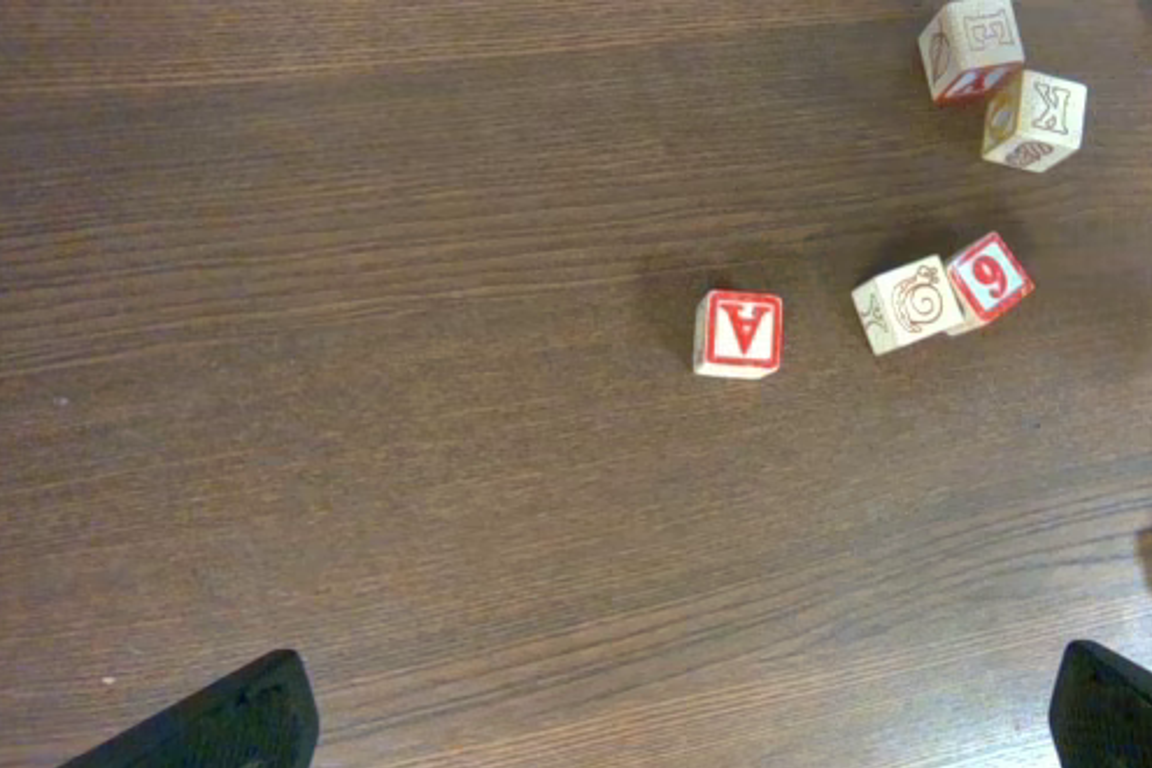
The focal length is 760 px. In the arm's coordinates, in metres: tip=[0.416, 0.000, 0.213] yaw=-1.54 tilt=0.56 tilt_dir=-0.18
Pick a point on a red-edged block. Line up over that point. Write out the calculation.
Red-edged block: pixel (741, 317)
Where the gripper would land: (616, 551)
Offset right in the image ≈ 0.046 m
Offset up in the image ≈ 0.094 m
Image right, in the arm's axes = (cos(yaw), sin(yaw)) = (cos(-1.54), sin(-1.54)) = (0.031, -1.000)
Image up, in the arm's axes = (-sin(yaw), cos(yaw)) = (1.000, 0.031)
Move = offset right · image right + offset up · image up = 0.046 · (0.031, -1.000) + 0.094 · (1.000, 0.031) = (0.095, -0.043) m
Goal = tip + move = (0.416, 0.000) + (0.095, -0.043) = (0.511, -0.043) m
Length of the move = √(0.095² + (-0.043)²) = 0.104 m
Lined up before moving (within 0.02 m)? 0.104 ≥ 0.02, so no
